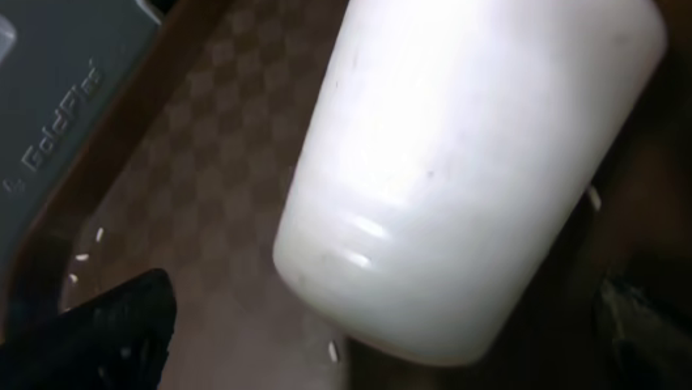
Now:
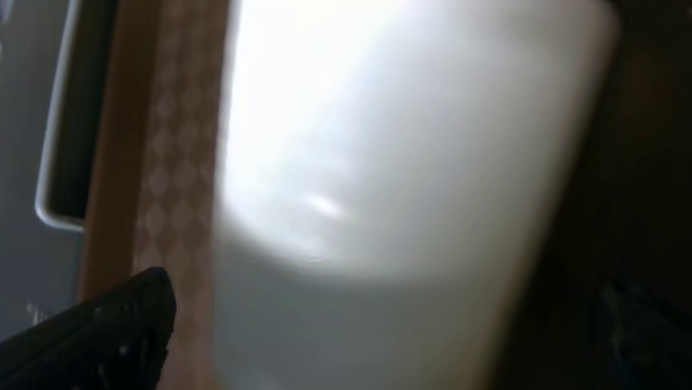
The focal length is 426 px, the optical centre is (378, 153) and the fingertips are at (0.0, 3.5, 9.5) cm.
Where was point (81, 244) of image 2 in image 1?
[154, 34]
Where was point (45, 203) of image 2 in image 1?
out of view
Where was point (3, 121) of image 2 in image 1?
out of view
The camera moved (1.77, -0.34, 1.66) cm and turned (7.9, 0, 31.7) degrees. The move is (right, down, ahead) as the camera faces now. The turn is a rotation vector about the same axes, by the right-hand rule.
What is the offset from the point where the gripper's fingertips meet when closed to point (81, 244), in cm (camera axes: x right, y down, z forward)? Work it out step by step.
Same point in image 1: (154, 34)
Lens distortion: small
With the camera's turn undone = (154, 34) rotated by (-7.9, 0, -31.7) degrees = (143, 225)
Parallax in x = 143 - 81 = 62 px
Pixels from centre = 143 - 378 = -235 px
Depth = (focal length * move right - pixels from centre * move ahead) / parallax = (426 * 1.77 - (-235) * 1.66) / 62 = (754.02 - (-390.1)) / 62 = 1144.12 / 62 = 18.5 cm
Right of the camera ~ -13.1 cm
Down from the camera ~ 3.9 cm
From the fingertips = (right, down, depth) - fingertips = (-13.1, 3.9, 18.5) - (0.0, 3.5, 9.5) = (-13.1, 0.4, 9.0) cm
Is that point where the fingertips would close? no
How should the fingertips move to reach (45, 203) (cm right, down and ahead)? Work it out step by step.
Same point in image 1: out of view, so can't triangulate
Depth by eye ~ 17.3 cm
Right of the camera ~ -13.7 cm
Down from the camera ~ 2.0 cm
From the fingertips = (right, down, depth) - fingertips = (-13.7, 2.0, 17.3) - (0.0, 3.5, 9.5) = (-13.7, -1.5, 7.8) cm
Is that point where the fingertips would close? no
